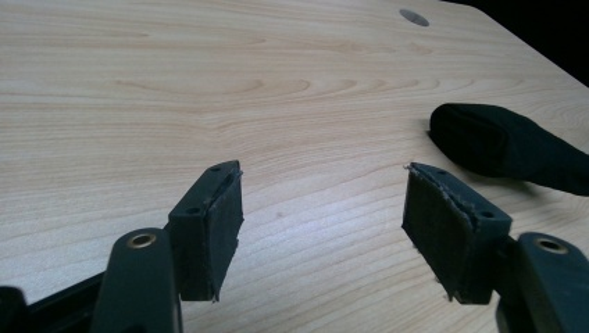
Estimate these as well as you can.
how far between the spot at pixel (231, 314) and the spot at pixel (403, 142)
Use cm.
18.0
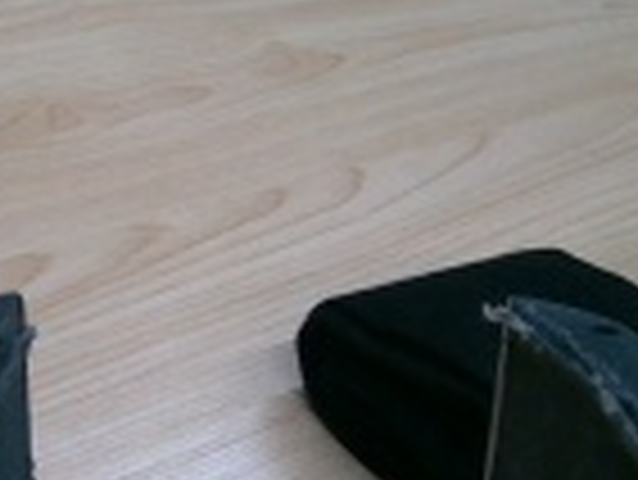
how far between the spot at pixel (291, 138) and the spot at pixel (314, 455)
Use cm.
13.6
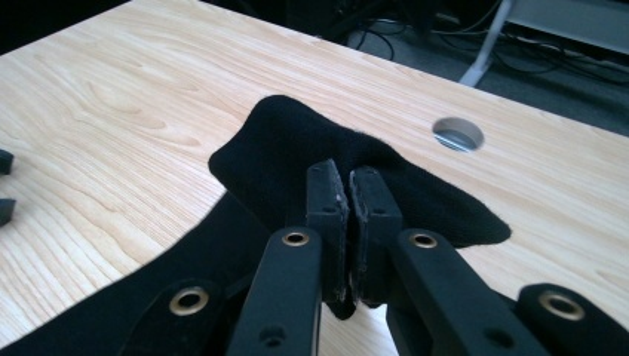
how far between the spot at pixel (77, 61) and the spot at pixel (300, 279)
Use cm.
49.2
